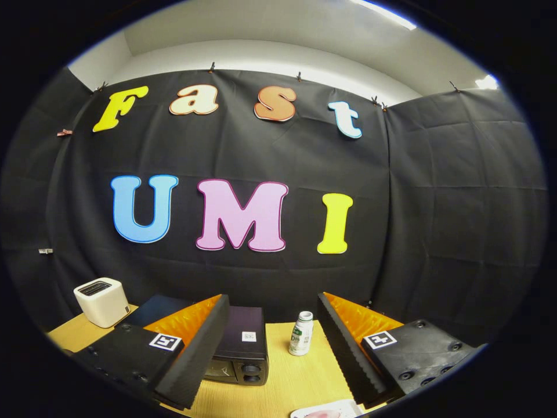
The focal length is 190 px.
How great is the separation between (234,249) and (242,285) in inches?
7.14

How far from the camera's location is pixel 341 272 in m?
0.849

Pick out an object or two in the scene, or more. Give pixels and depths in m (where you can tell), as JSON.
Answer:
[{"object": "cream-white boxy appliance", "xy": [101, 301]}, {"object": "white plate", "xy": [326, 410]}, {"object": "black cloth wall", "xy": [422, 203], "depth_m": 0.799}, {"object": "light wooden table", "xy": [299, 377]}, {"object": "small white bottle", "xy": [301, 334], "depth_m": 0.395}]

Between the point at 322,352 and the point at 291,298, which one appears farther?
the point at 291,298

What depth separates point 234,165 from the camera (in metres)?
0.738

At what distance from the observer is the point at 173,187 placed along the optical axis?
67.6cm

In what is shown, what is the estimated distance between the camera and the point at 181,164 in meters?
0.686

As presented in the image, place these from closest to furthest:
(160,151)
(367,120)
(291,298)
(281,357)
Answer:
(281,357)
(160,151)
(291,298)
(367,120)

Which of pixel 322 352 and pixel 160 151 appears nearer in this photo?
pixel 322 352

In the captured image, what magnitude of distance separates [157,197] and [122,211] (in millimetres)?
193

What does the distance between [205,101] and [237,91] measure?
0.164 metres

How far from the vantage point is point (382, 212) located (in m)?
0.922

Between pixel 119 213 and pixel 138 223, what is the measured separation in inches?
4.70

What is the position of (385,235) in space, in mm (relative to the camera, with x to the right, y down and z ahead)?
(596, 162, 930)

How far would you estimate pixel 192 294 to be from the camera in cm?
67.4

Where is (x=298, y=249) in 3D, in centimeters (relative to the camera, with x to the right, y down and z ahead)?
(8.6, 20.1, 79.6)

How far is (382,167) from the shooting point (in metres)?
0.935

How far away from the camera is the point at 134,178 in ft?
2.066
